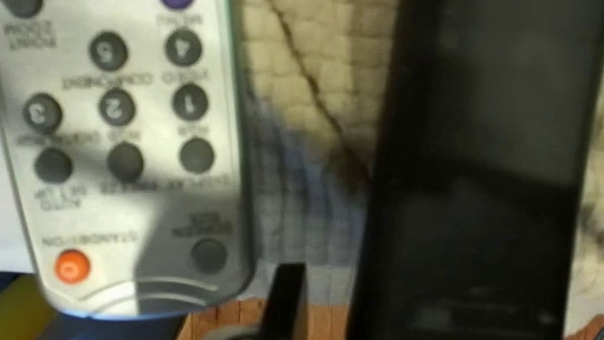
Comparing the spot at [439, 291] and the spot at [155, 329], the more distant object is the spot at [155, 329].
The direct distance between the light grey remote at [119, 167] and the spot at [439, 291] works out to 0.077 m.
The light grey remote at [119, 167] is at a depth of 0.135 m.
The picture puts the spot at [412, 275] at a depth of 0.145 m.
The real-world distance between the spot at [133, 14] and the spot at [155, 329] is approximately 0.724 m.
